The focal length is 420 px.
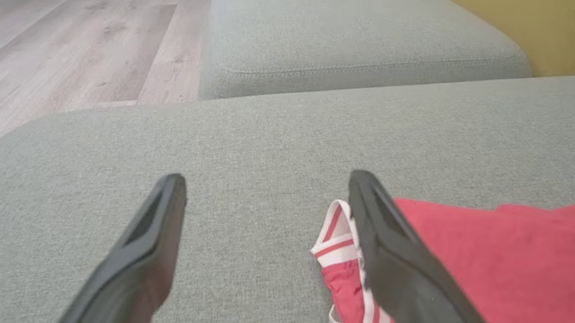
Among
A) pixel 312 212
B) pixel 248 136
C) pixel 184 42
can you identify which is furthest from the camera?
pixel 184 42

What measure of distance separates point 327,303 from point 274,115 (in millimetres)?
238

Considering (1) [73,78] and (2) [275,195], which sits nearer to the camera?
(2) [275,195]

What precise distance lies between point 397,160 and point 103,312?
0.31m

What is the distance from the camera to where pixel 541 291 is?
20.4cm

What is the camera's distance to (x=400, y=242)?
83 mm

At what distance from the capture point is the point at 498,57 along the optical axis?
69.4 centimetres

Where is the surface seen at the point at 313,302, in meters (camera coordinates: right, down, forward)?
(0.015, 0.083, 0.248)

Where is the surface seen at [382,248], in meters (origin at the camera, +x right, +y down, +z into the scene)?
(0.019, 0.017, 0.083)

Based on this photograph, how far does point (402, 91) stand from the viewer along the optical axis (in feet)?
1.65

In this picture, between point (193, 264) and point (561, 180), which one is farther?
point (561, 180)

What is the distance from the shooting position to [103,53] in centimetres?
166.1

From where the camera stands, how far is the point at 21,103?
1298 mm

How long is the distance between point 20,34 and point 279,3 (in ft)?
5.59

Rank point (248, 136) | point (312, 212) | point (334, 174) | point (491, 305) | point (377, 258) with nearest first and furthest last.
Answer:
point (377, 258), point (491, 305), point (312, 212), point (334, 174), point (248, 136)

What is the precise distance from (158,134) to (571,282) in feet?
1.16

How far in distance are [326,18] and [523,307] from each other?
0.65m

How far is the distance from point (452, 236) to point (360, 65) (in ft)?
1.55

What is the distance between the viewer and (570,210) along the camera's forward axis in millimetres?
275

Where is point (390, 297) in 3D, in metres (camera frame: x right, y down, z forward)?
(0.020, 0.027, 0.083)

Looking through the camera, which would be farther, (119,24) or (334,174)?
(119,24)

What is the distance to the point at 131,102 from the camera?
128.9 centimetres

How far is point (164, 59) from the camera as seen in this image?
5.204 ft
